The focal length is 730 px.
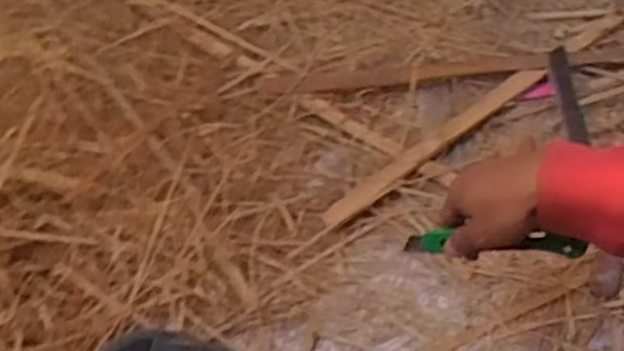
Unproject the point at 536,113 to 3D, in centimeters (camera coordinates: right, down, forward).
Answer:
(33.4, -9.2, 104.2)

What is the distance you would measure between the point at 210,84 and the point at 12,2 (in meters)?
0.327

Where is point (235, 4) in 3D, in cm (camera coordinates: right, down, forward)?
(-11.6, -27.3, 119.0)

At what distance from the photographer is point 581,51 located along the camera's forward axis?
108.9 centimetres

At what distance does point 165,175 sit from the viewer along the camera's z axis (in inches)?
37.98

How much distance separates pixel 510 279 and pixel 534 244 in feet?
0.966

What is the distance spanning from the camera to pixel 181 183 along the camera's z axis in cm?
96.0

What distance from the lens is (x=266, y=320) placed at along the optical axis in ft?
2.970

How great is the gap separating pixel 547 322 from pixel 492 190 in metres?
0.396

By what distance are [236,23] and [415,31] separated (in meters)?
0.285

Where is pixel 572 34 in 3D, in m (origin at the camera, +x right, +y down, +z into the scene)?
(0.421, -0.229, 1.123)

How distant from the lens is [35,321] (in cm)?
87.1

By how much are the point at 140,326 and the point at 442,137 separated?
0.454 metres

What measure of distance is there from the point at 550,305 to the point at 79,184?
59.3 centimetres

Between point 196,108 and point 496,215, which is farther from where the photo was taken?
point 196,108

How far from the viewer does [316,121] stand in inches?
41.58

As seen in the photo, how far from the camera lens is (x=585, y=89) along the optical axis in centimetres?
105.3

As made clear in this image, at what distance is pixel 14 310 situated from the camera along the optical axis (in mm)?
868

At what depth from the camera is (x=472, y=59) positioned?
3.603 ft
